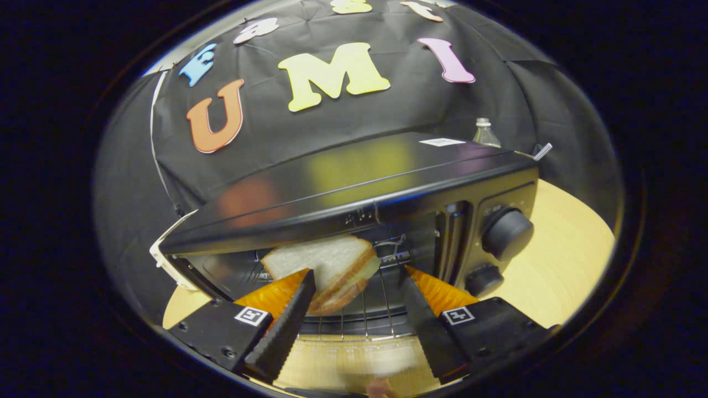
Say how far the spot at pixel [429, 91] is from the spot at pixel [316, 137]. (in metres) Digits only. 0.424
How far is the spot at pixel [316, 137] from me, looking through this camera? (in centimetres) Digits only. 50.8
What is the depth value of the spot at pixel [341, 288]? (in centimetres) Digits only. 14.2
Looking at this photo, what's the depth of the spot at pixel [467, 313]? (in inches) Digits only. 2.4
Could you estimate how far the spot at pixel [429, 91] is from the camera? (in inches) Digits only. 18.0
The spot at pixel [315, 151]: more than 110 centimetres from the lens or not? Nope
